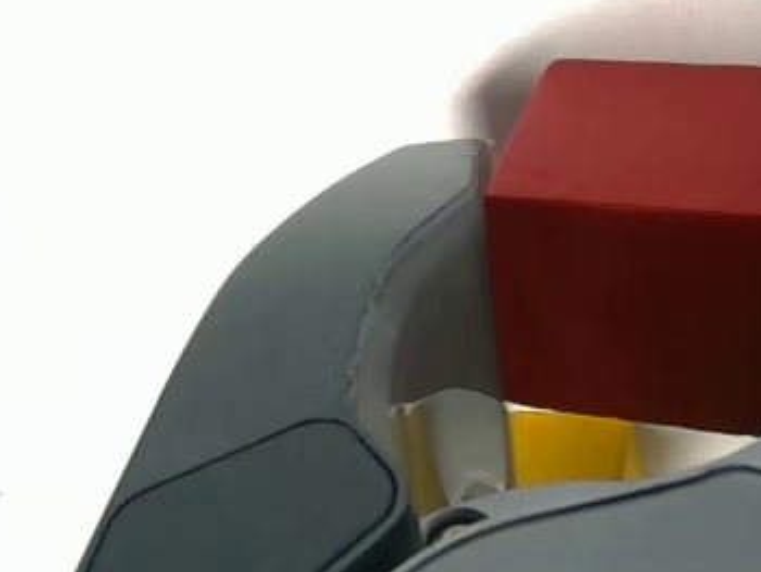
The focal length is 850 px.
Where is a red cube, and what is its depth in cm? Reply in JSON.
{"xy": [649, 183], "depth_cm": 10.6}
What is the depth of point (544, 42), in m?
0.139
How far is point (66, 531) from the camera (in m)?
0.306
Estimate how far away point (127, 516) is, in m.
0.069
